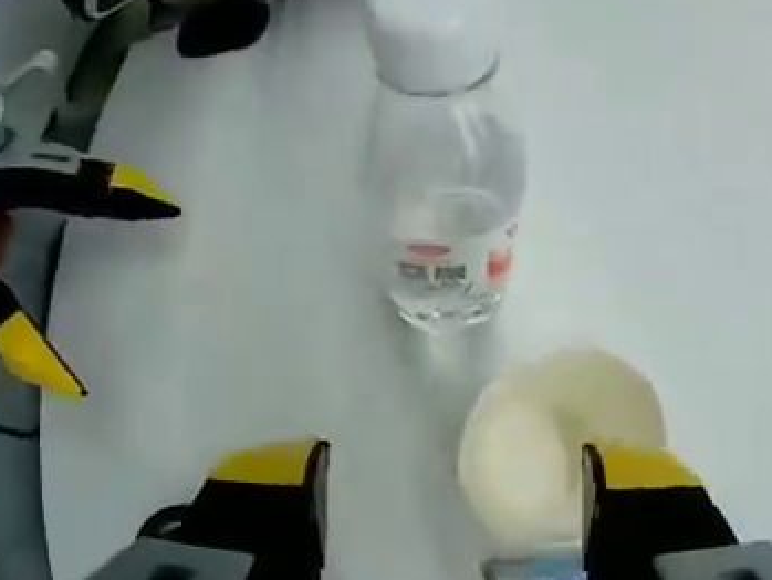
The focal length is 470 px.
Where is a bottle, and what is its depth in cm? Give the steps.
Pixel: (445, 167)
Edges: (370, 152), (523, 152)
Span in pixels = 523 - 370 = 153 px
Real span ≈ 4.5 cm
Distance from the camera = focal length * real span / span in pixels = 470 * 4.5 / 153 = 13.8 cm
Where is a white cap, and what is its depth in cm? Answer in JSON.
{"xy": [432, 47], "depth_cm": 9.8}
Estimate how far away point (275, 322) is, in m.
0.247
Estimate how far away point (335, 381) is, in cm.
23.0
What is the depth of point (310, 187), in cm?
29.2
